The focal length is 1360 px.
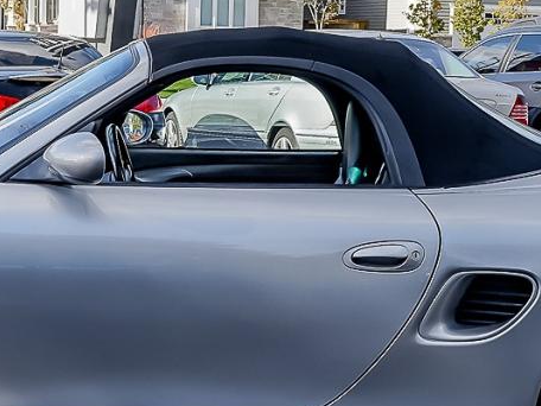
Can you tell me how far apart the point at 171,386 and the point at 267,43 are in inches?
42.9

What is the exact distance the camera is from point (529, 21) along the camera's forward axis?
15704 millimetres

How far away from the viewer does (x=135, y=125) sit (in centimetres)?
492

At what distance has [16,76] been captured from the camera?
38.7 ft

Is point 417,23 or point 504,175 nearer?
point 504,175

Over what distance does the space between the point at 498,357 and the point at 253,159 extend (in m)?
1.43

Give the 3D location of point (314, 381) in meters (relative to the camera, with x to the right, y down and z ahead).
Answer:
(0.13, 0.51, 3.92)

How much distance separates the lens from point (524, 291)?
3.94 metres

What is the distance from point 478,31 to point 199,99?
36703 millimetres

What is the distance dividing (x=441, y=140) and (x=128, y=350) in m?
1.14

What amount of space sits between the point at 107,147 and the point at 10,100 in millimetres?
7603

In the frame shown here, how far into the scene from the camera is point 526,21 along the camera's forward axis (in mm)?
15718

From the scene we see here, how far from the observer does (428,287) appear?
154 inches

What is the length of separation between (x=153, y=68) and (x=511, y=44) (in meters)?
11.8

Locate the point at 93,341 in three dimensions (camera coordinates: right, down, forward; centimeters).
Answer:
(-51, 39, 388)

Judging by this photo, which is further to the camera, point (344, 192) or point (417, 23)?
point (417, 23)

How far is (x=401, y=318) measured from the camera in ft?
12.8

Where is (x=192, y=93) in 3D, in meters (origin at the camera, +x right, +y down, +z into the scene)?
(-0.27, -0.38, 4.71)

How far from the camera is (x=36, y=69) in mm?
12093

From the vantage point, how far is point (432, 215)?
13.0 feet
